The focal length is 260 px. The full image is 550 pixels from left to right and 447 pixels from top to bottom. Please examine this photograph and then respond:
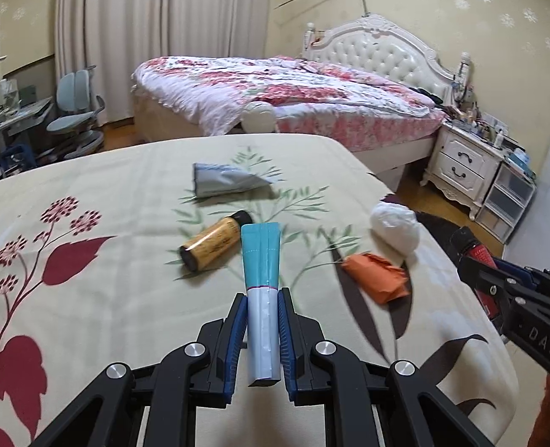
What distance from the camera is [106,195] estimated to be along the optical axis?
10.50 inches

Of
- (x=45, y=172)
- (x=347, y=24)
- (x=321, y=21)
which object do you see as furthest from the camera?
(x=321, y=21)

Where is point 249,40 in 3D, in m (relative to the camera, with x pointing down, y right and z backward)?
(-2.299, -0.283, -2.646)

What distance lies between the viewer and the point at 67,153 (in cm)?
167.9

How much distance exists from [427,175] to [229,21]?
2.686 m

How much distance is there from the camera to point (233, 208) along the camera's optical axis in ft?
0.866

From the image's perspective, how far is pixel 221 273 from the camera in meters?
0.197

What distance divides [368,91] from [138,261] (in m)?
1.463

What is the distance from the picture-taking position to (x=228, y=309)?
17.2cm

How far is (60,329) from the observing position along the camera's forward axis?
131 mm

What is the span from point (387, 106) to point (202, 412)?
132.7 cm

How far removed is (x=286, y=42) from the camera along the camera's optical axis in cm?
281.0

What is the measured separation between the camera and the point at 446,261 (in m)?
0.247

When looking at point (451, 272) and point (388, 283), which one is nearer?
point (388, 283)

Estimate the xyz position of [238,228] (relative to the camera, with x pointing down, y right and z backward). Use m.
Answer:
(0.004, -0.030, -0.214)

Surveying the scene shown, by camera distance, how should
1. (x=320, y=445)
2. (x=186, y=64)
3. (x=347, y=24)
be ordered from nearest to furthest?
(x=320, y=445), (x=186, y=64), (x=347, y=24)

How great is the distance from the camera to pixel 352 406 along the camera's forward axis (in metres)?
0.050

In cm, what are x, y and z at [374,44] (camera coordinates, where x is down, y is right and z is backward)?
(-174.0, 98.5, -192.8)

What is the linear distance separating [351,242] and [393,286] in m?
0.069

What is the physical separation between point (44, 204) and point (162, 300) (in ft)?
0.830

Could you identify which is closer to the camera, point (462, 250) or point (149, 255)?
point (462, 250)

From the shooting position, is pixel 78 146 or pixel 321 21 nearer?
pixel 78 146

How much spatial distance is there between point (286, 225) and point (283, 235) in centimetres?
1.4
